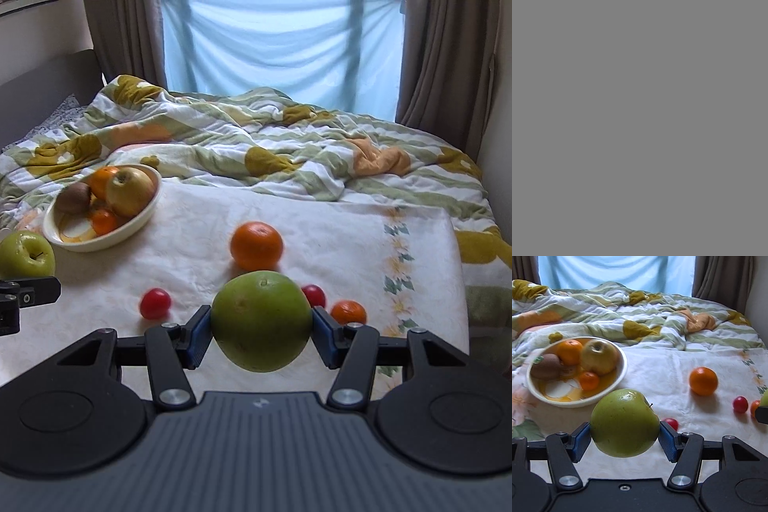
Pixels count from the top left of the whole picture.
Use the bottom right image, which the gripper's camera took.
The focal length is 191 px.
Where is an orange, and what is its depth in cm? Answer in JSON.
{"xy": [570, 351], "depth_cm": 36.1}
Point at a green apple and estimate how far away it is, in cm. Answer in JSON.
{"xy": [625, 422], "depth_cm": 11.9}
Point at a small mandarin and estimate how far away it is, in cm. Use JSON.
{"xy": [588, 380], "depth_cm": 32.1}
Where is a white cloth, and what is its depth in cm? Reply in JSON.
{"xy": [663, 367], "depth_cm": 39.1}
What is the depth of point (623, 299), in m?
1.078
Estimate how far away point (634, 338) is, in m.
0.782
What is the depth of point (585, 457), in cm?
25.5
